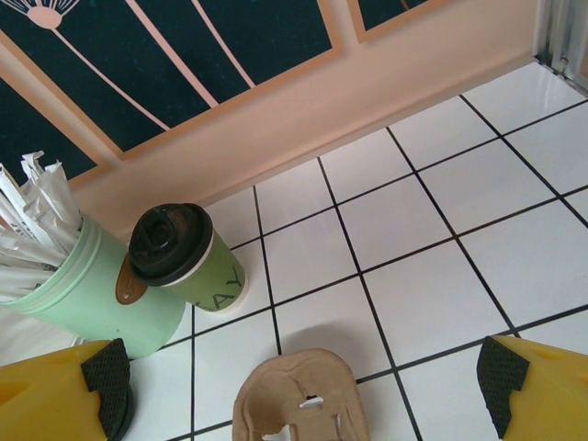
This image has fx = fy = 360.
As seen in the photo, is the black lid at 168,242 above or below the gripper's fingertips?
The black lid at 168,242 appears above the gripper's fingertips in the photo.
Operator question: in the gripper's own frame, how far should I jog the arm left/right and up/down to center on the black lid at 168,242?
It's 11.6cm left and 8.8cm down.
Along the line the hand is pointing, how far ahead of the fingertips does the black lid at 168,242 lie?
21.8cm or so.
